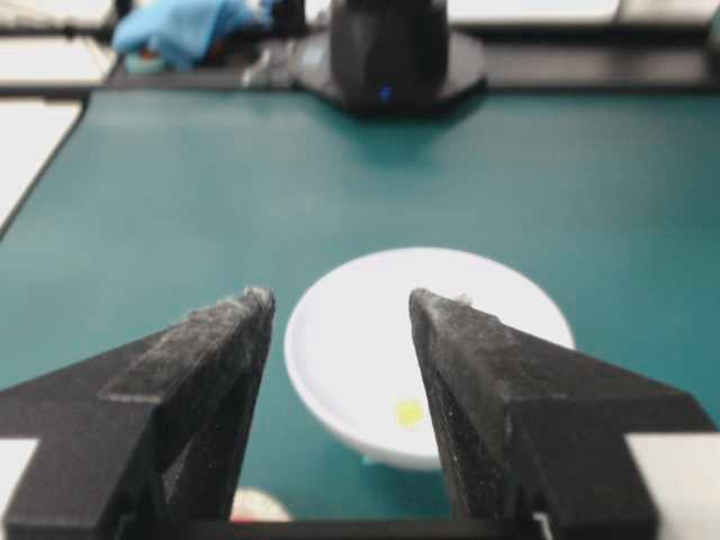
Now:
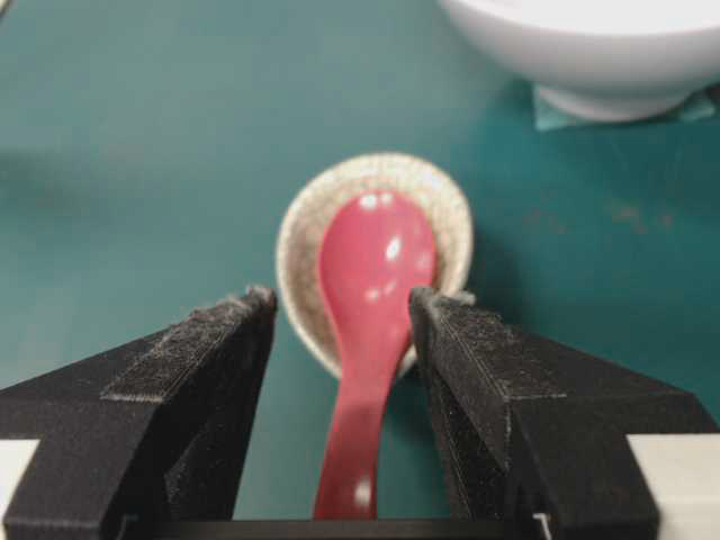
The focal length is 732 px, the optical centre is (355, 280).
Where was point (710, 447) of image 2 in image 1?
on the gripper
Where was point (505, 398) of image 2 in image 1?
on the gripper
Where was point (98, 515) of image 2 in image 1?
on the gripper
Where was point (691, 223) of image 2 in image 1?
out of view
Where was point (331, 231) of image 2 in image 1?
out of view
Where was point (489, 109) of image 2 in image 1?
[329, 443]
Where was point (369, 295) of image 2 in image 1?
out of view
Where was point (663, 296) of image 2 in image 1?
out of view
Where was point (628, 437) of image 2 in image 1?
on the gripper
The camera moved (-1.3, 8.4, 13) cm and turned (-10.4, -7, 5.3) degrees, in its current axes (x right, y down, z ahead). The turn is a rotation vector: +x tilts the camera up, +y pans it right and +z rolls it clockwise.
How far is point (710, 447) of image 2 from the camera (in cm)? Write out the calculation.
Match in image 1: it moves with the camera, so can't triangulate
Depth by eye: about 7.9 cm
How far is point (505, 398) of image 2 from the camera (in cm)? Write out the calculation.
Match in image 1: it moves with the camera, so can't triangulate
Depth by eye: about 9.1 cm
